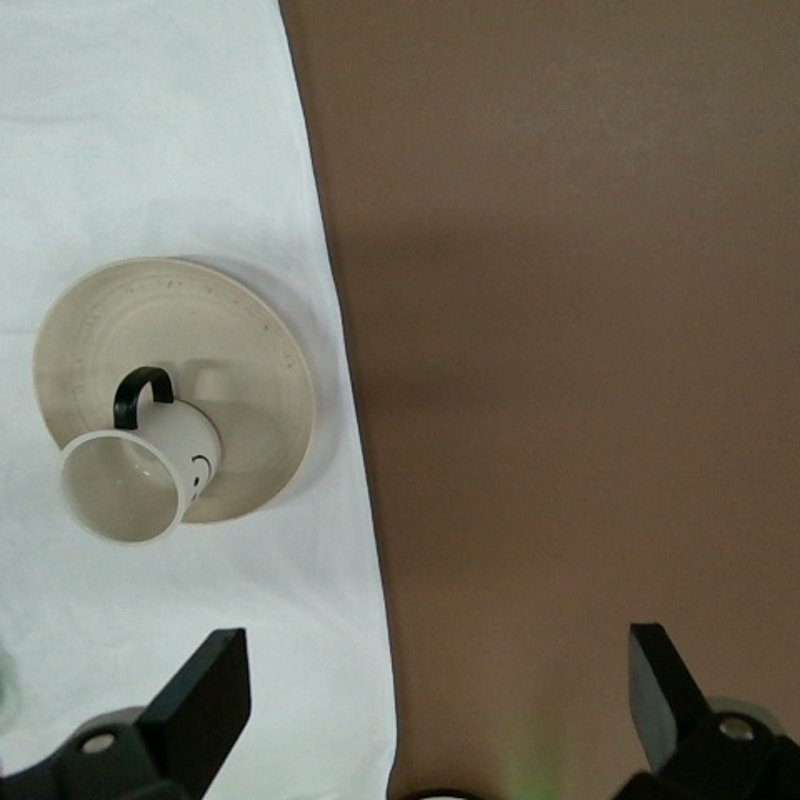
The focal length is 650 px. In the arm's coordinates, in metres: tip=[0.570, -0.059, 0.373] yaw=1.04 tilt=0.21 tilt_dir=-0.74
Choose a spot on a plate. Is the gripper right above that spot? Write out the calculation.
Plate: at (245, 335)
Where the gripper would land: (483, 330)
Gap right in the image ~ -0.191 m
Gap up in the image ~ -0.001 m
Image right, in the arm's axes = (cos(yaw), sin(yaw)) = (cos(1.04), sin(1.04)) = (0.506, 0.862)
Image up, in the arm's axes = (-sin(yaw), cos(yaw)) = (-0.862, 0.506)
Move = gap right * image right + gap up * image up = -0.191 * (0.506, 0.862) + (-0.001) * (-0.862, 0.506) = (-0.096, -0.165) m
New position = tip + move = (0.570, -0.059) + (-0.096, -0.165) = (0.474, -0.224) m
Distance to move = sqrt((-0.096)**2 + (-0.165)**2) = 0.191 m
Lined up (within 0.02 m)? 0.191 >= 0.02, so no
